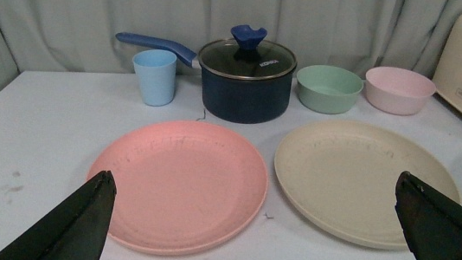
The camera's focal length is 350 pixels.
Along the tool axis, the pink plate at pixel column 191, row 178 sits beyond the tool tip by 27 centimeters.
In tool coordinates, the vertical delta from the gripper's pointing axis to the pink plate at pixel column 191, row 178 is 25 centimeters down.
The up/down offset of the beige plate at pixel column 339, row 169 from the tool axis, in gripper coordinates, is 25 centimeters down.
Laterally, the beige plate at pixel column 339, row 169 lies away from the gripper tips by 16 centimeters right.
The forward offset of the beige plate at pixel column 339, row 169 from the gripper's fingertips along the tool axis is 29 centimeters.
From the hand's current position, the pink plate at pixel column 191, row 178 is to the left.
